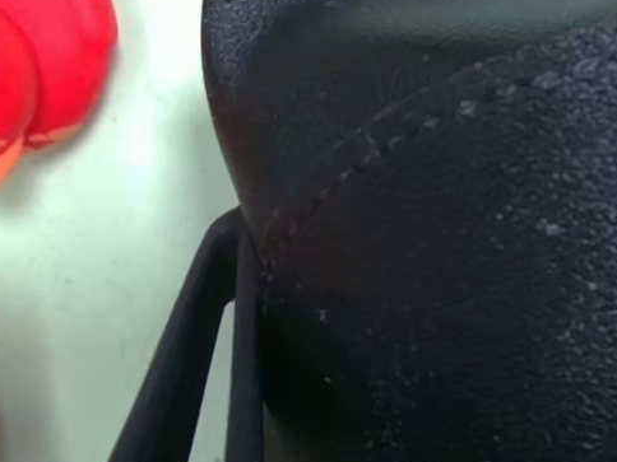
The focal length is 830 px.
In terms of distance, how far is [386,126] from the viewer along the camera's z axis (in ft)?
0.24

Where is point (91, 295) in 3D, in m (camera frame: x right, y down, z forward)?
(-0.046, 0.014, 0.173)

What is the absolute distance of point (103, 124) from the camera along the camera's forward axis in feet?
0.54

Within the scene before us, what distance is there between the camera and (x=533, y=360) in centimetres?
7.2

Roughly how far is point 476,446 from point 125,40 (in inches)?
4.46

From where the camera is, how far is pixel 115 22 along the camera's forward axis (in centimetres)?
14.9

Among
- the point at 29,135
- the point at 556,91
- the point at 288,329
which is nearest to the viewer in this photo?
the point at 556,91

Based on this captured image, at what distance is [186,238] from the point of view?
169 millimetres

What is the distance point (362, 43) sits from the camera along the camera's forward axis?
8.4 cm

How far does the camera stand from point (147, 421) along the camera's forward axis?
0.08 meters

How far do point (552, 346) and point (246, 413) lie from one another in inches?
1.20

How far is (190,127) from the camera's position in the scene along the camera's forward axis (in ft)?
0.54

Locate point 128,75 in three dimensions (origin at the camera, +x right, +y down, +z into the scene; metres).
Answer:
(-0.035, -0.030, 0.162)

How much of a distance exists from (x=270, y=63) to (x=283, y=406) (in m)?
0.04

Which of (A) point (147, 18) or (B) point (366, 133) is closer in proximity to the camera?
(B) point (366, 133)

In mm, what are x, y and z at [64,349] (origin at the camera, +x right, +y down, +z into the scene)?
(-53, 26, 177)

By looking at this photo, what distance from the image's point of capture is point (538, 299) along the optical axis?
0.231 ft

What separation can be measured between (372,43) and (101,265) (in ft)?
0.34

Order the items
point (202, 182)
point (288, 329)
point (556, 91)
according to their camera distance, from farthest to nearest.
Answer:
point (202, 182) → point (288, 329) → point (556, 91)

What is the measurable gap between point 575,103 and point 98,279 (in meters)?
0.13

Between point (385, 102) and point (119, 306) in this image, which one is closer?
point (385, 102)

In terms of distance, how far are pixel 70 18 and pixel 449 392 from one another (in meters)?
0.10

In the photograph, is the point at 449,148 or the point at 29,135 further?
the point at 29,135
